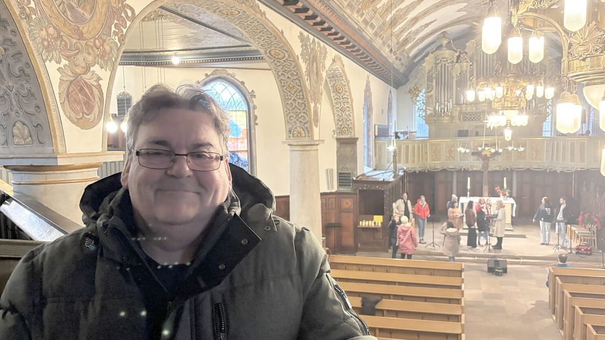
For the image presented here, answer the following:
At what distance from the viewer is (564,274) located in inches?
353

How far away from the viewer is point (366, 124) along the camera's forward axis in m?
16.1

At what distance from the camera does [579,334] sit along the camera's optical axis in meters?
6.48

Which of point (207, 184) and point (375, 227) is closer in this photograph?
point (207, 184)

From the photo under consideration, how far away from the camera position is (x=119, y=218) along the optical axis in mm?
1234

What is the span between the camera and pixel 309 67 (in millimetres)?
9120

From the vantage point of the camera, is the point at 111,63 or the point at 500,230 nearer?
the point at 111,63

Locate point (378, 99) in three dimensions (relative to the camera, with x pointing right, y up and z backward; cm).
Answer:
(300, 278, -1775)

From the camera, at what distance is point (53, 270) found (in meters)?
1.19

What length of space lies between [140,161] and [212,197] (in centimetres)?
22

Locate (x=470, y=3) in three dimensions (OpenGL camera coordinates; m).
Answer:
(5.58, 5.54, -14.91)

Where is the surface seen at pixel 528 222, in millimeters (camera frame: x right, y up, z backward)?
(9324, -2183, -18513)

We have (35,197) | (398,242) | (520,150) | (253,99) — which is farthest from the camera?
(520,150)

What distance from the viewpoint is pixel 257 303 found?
4.00 ft

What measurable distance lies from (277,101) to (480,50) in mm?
7958

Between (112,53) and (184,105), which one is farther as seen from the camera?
(112,53)

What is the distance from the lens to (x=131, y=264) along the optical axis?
47.4 inches

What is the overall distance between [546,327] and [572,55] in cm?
649

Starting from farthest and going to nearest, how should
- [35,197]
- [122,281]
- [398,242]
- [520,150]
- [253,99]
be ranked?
[520,150] > [253,99] > [398,242] > [35,197] > [122,281]

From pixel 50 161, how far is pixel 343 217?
11057 mm

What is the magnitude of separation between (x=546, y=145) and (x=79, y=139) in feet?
57.3

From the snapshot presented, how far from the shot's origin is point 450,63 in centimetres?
1747

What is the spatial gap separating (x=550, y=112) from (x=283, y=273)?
60.9 feet
